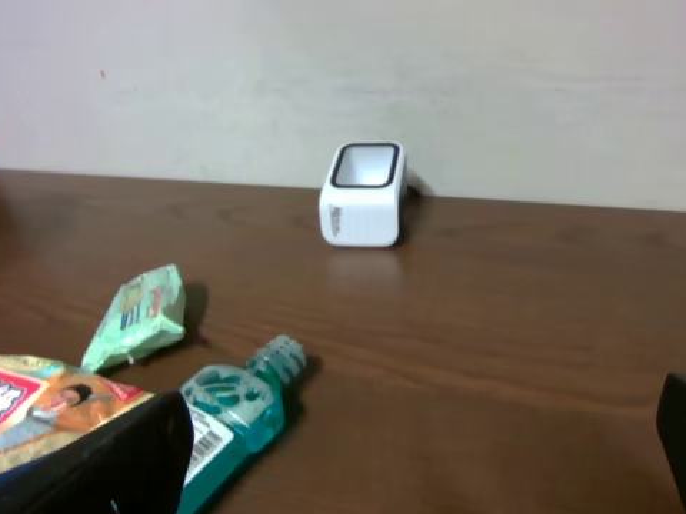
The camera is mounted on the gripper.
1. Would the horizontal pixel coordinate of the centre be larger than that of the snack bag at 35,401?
yes
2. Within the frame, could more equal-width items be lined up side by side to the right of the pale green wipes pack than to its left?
yes
